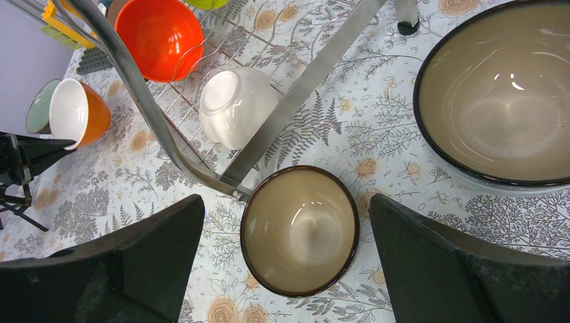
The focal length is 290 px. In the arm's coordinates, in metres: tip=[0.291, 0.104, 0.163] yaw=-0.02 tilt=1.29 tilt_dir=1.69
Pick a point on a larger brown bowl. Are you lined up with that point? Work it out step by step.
Larger brown bowl: at (491, 91)
Spot straight below the gripper: (362, 237)
Gap right in the image: about 0.123 m
Gap up in the image: about 0.096 m
Image right, in the arm's axes = (cos(yaw), sin(yaw)) = (cos(-0.02), sin(-0.02)) = (1.000, -0.020)
Image up, in the arm's axes = (-sin(yaw), cos(yaw)) = (0.020, 1.000)
Move = gap right * image right + gap up * image up = 0.123 * (1.000, -0.020) + 0.096 * (0.020, 1.000) = (0.125, 0.094) m
New position = tip + move = (0.291, 0.104) + (0.125, 0.094) = (0.416, 0.198) m
Distance to move = sqrt(0.125^2 + 0.094^2) = 0.156 m
Lined up (within 0.02 m)? 0.156 >= 0.02, so no
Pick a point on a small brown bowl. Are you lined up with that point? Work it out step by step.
Small brown bowl: at (300, 231)
Spot straight below the gripper: (362, 237)
Gap right in the image: about -0.061 m
Gap up in the image: about 0.009 m
Image right, in the arm's axes = (cos(yaw), sin(yaw)) = (cos(-0.02), sin(-0.02)) = (1.000, -0.020)
Image up, in the arm's axes = (-sin(yaw), cos(yaw)) = (0.020, 1.000)
Move = gap right * image right + gap up * image up = -0.061 * (1.000, -0.020) + 0.009 * (0.020, 1.000) = (-0.061, 0.010) m
New position = tip + move = (0.291, 0.104) + (-0.061, 0.010) = (0.230, 0.114) m
Distance to move = sqrt((-0.061)^2 + 0.010^2) = 0.062 m
Lined up (within 0.02 m)? 0.062 >= 0.02, so no
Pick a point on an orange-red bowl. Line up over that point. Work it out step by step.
Orange-red bowl: at (157, 25)
Spot straight below the gripper: (362, 237)
Gap right in the image: about -0.228 m
Gap up in the image: about 0.291 m
Image right, in the arm's axes = (cos(yaw), sin(yaw)) = (cos(-0.02), sin(-0.02)) = (1.000, -0.020)
Image up, in the arm's axes = (-sin(yaw), cos(yaw)) = (0.020, 1.000)
Move = gap right * image right + gap up * image up = -0.228 * (1.000, -0.020) + 0.291 * (0.020, 1.000) = (-0.222, 0.296) m
New position = tip + move = (0.291, 0.104) + (-0.222, 0.296) = (0.069, 0.400) m
Distance to move = sqrt((-0.222)^2 + 0.296^2) = 0.370 m
Lined up before the move (within 0.02 m)? 0.370 >= 0.02, so no
